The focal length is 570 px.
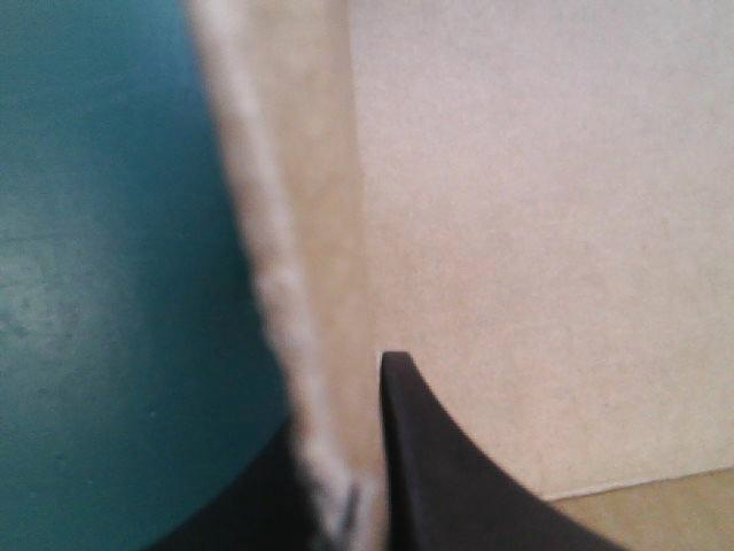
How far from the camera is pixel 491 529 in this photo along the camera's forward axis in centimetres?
6.1

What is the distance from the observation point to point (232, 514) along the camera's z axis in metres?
0.065

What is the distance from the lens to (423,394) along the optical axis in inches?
3.82

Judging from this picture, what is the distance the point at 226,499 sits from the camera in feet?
0.225

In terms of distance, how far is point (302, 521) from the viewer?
63 mm

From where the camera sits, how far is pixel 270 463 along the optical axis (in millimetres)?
77

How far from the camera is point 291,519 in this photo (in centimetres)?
6.3

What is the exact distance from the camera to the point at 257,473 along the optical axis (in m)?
0.075

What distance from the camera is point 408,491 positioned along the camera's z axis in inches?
2.78
